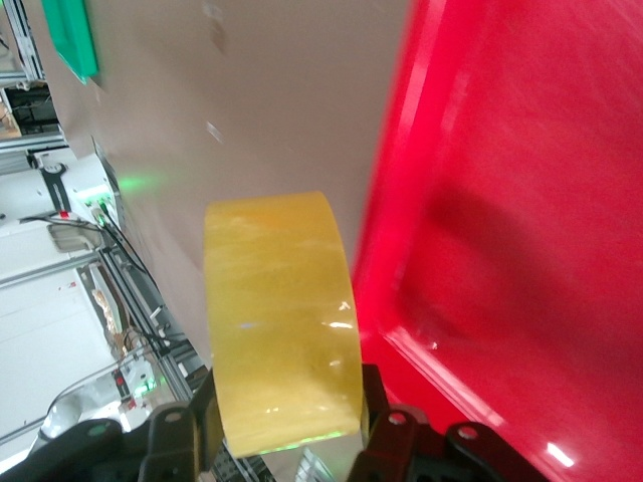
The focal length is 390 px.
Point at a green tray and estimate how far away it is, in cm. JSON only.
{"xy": [65, 15], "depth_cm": 79.2}
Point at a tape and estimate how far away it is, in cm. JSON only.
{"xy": [284, 336], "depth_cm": 11.9}
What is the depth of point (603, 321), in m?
0.19
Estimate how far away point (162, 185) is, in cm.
71.2
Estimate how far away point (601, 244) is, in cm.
18.1
